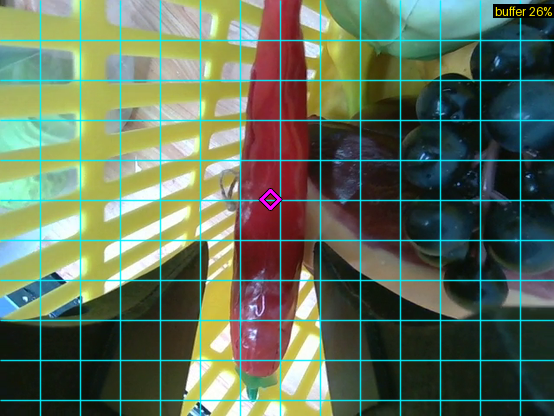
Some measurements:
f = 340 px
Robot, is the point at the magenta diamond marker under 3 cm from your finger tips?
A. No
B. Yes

A. No

